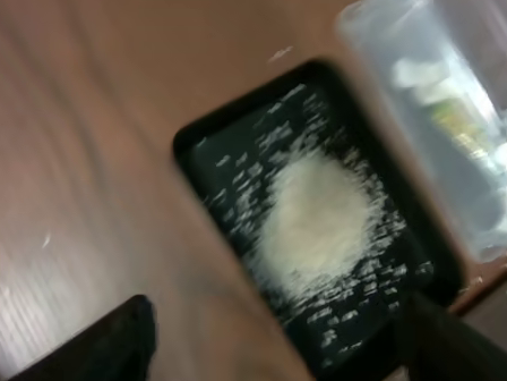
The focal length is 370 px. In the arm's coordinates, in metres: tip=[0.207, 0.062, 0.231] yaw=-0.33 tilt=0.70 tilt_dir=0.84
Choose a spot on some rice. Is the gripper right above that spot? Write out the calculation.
Rice: pixel (317, 223)
Going straight down, the gripper lands at: (184, 267)
Error right in the picture ≈ 0.125 m
Error up in the picture ≈ 0.042 m
Picture right, in the arm's axes = (cos(yaw), sin(yaw)) = (cos(-0.33), sin(-0.33)) = (0.946, -0.324)
Picture up, in the arm's axes = (-sin(yaw), cos(yaw)) = (0.324, 0.946)
Move = error right × picture right + error up × picture up = 0.125 × (0.946, -0.324) + 0.042 × (0.324, 0.946) = (0.132, -0.001) m
Target = tip + move = (0.207, 0.062) + (0.132, -0.001) = (0.339, 0.061) m
Length of the move = √(0.132² + (-0.001)²) = 0.132 m
Lined up (within 0.02 m)? 0.132 ≥ 0.02, so no
